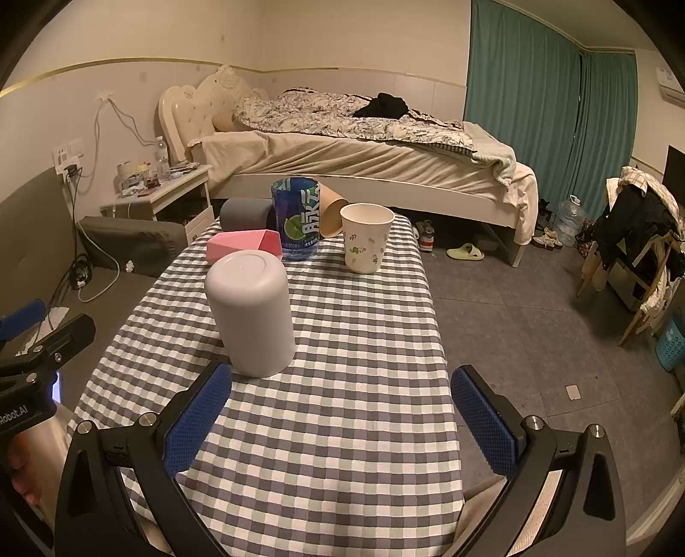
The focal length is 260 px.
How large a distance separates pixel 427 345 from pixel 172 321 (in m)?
0.300

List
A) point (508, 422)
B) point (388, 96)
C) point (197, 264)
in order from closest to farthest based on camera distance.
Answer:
point (508, 422) → point (197, 264) → point (388, 96)

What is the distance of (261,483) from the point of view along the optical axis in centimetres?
15.4

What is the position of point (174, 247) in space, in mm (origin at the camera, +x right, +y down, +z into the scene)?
(-475, -114, 634)

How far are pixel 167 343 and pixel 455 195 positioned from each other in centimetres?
130.7

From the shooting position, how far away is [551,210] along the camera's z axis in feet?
7.577

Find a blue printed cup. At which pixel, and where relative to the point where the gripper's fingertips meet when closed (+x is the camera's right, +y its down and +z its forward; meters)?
(296,217), offset (-0.062, -0.129, 0.211)

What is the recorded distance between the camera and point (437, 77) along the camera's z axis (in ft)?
6.092

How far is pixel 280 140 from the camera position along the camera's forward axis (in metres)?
1.143

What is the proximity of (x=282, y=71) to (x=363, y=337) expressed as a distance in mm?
2871

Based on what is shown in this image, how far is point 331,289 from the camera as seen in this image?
33.6 centimetres

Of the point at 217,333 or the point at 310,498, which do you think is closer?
the point at 310,498

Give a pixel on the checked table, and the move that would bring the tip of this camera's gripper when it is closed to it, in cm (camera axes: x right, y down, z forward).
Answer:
(343,343), offset (-0.1, 2.1, 14.1)

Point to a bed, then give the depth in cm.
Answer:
(364, 159), 114.9 cm

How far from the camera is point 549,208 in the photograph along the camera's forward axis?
2324 mm

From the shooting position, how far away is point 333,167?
118.4 cm

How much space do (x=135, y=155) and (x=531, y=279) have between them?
7.676 feet

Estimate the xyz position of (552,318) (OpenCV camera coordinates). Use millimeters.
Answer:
(1076, 160, 1032)

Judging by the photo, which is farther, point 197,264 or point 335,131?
point 335,131

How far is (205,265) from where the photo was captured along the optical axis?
14.41 inches
